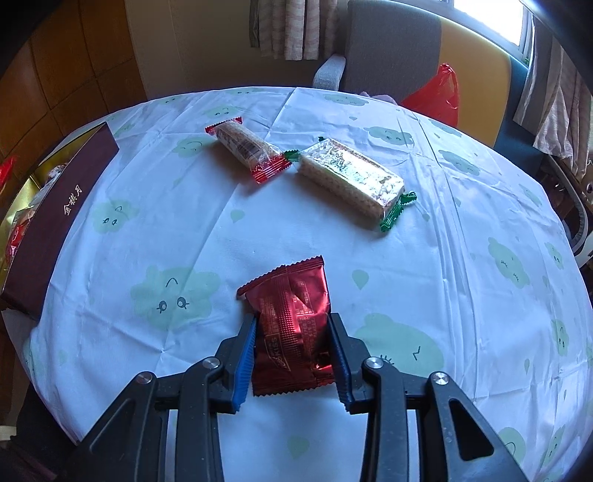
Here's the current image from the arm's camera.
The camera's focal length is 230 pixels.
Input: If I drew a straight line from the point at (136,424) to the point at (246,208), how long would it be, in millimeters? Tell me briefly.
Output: My estimate is 160 millimeters.
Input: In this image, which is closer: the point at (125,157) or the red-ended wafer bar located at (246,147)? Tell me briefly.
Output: The red-ended wafer bar located at (246,147), it seems.
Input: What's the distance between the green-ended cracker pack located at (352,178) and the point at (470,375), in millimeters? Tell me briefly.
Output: I'd say 171 millimeters.
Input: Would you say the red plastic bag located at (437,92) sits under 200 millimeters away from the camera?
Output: No
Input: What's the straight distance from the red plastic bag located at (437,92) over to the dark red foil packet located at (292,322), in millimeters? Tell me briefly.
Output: They're about 660 millimeters apart.
